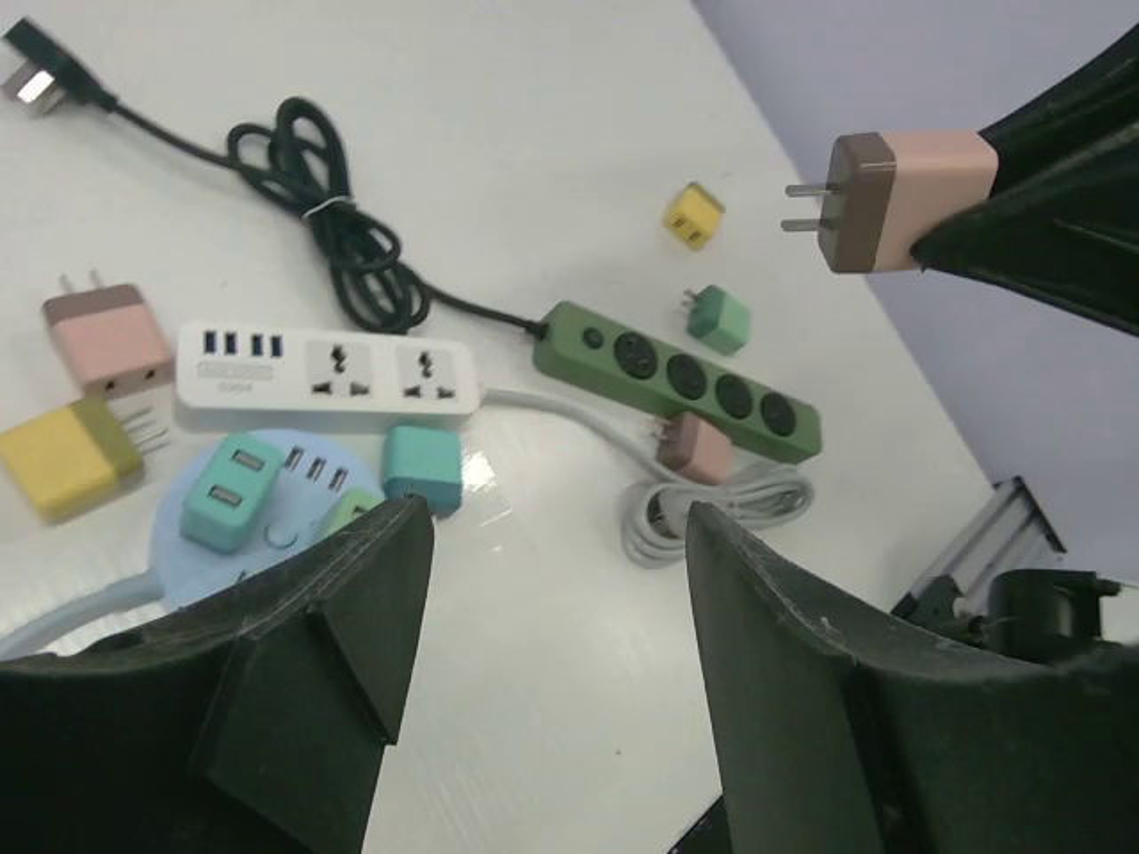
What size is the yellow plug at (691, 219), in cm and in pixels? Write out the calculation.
True span ≈ 4.6 cm
Opposite edges: (678, 235), (712, 196)
Span in pixels = √((712 - 678)² + (235 - 196)²) = 52 px
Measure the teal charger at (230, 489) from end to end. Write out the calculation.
True span ≈ 5.0 cm
Opposite edges: (205, 545), (254, 438)
Span in pixels = √((254 - 205)² + (545 - 438)²) = 118 px
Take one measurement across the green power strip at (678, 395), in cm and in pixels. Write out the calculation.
True span ≈ 4.8 cm
Opposite edges: (670, 417), (693, 357)
Span in pixels = √((693 - 670)² + (417 - 357)²) = 64 px
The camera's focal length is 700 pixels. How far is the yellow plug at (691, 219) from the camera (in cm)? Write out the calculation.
Distance from the camera = focal length × true span / span in pixels = 700 × 4.6 / 52 = 61.9 cm
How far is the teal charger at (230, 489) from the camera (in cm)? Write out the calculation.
Distance from the camera = focal length × true span / span in pixels = 700 × 5.0 / 118 = 29.7 cm
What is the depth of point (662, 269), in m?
0.58
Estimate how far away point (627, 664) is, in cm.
42.8
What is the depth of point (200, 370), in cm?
33.6
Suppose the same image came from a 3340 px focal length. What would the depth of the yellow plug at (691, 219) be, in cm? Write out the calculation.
Distance from the camera = focal length × true span / span in pixels = 3340 × 4.6 / 52 = 295.5 cm
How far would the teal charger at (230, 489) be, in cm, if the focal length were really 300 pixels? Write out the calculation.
Distance from the camera = focal length × true span / span in pixels = 300 × 5.0 / 118 = 12.7 cm
